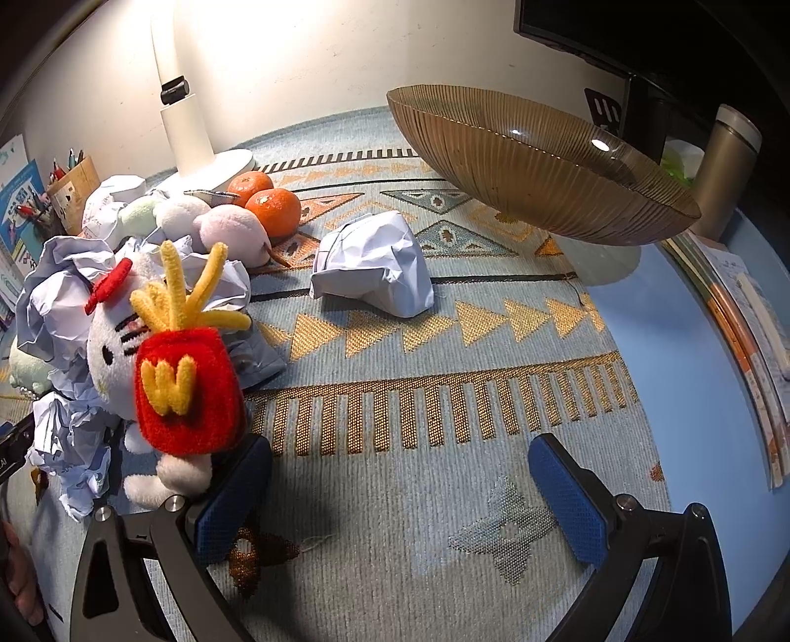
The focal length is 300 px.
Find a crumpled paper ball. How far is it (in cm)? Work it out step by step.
Pixel: (375, 262)
Edge pixels: (368, 304), (390, 210)
Span in pixels = sqrt((390 - 368)^2 + (304 - 210)^2) = 97 px
Actual span ≈ 4.7 cm
Distance = focal length * actual span / span in pixels = 300 * 4.7 / 97 = 14.5 cm
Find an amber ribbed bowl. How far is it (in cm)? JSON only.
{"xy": [543, 163], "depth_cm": 10.7}
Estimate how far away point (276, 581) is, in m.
0.082
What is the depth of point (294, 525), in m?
0.095
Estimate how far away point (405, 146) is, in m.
0.287
